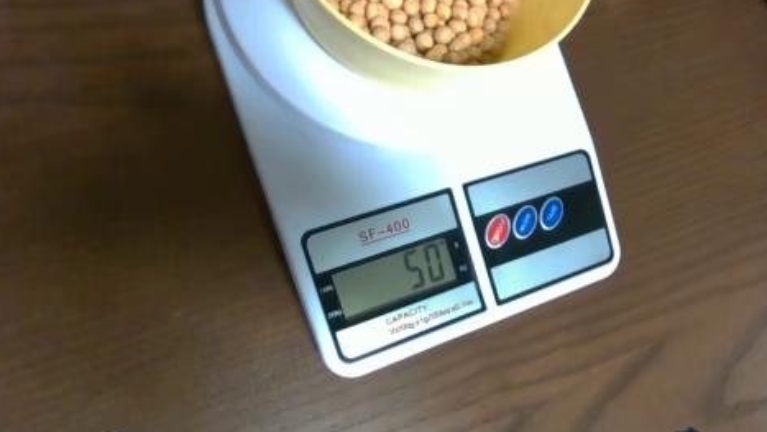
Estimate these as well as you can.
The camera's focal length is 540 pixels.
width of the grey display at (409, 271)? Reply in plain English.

Close to 0.7 inches.

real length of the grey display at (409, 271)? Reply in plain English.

Best guess, 2.0 inches.

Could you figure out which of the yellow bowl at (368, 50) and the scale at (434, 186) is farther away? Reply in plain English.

The scale lies farther out.

